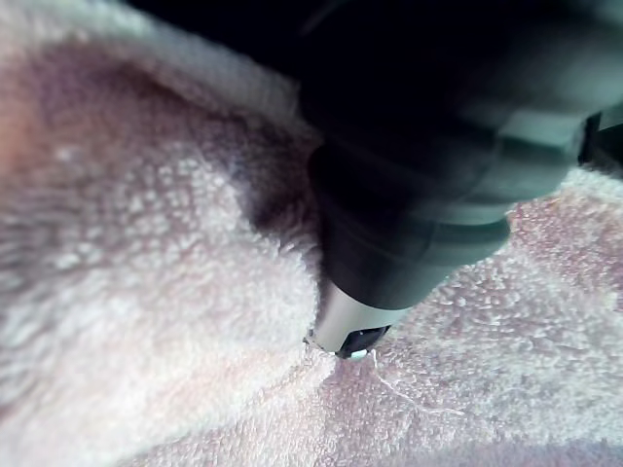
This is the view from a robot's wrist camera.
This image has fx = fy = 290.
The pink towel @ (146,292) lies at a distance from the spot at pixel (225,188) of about 3.3 cm.
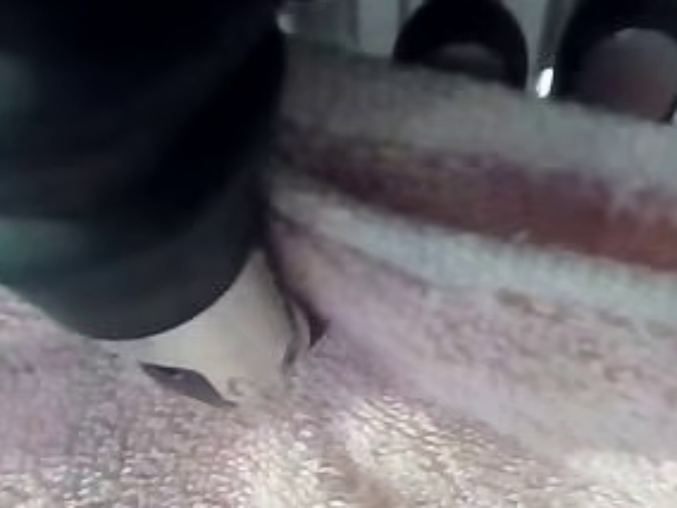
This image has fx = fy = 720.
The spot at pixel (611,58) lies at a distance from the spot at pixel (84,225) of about 7.8 cm.
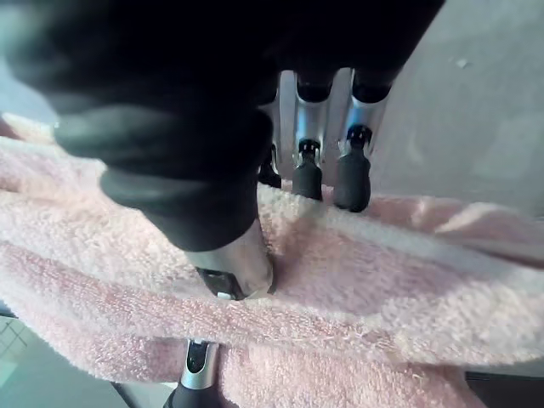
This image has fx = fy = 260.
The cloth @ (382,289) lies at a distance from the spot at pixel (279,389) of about 9.3 cm.
